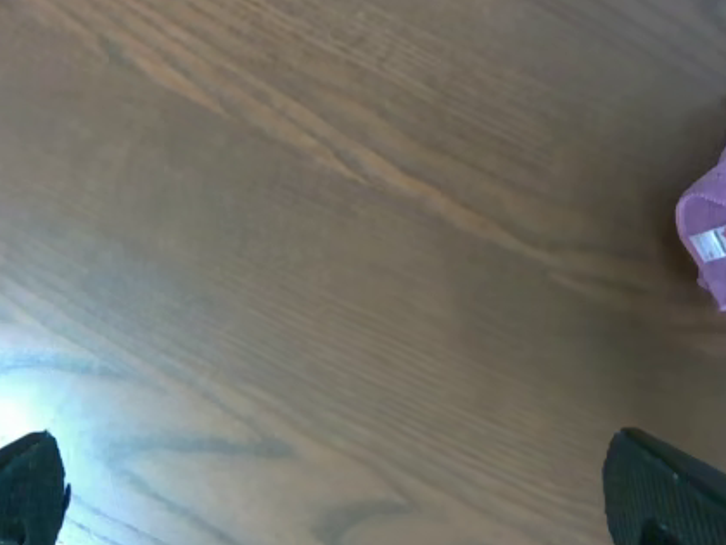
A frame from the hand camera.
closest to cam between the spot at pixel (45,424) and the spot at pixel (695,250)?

The spot at pixel (45,424) is nearer.

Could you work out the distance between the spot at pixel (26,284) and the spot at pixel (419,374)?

Close to 257 millimeters.

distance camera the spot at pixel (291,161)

It's about 380 millimeters away.

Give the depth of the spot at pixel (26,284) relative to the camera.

Roughly 337 millimeters from the viewpoint.

